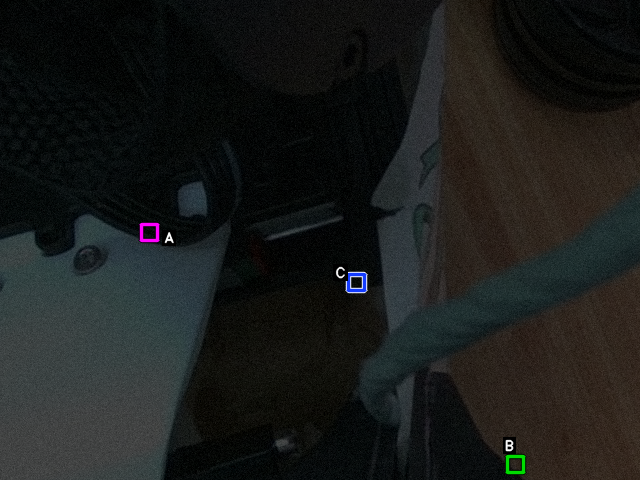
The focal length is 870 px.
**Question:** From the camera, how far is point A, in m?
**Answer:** From the lens, point A is about 0.150 m away.

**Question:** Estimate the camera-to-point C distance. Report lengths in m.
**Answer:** In camera coordinates, point C has a depth of 0.170 m.

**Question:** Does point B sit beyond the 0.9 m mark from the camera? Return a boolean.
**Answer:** false

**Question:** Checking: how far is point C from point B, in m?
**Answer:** Point B lies at a distance from point C of about 0.241 m.

